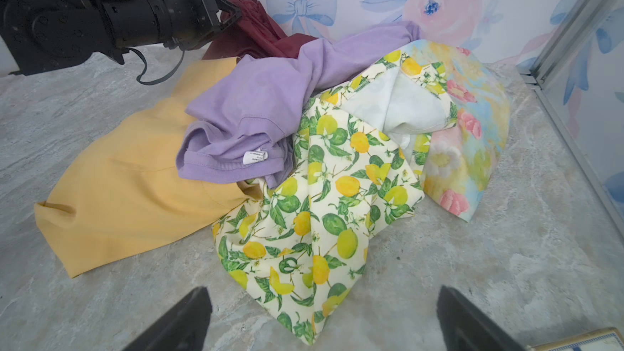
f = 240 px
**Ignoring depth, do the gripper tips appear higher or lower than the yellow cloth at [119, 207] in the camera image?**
lower

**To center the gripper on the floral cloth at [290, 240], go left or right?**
left

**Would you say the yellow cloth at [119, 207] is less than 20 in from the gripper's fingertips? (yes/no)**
yes

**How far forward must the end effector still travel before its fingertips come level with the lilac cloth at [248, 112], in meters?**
0.200 m

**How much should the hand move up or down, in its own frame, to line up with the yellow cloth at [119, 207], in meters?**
down: 0.063 m

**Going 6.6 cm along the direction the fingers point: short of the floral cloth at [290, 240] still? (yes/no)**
yes

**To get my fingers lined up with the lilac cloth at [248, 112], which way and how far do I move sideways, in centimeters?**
left: 8.1 cm

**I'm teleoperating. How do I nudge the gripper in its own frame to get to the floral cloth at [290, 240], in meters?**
left: 0.031 m, then down: 0.085 m, then forward: 0.121 m

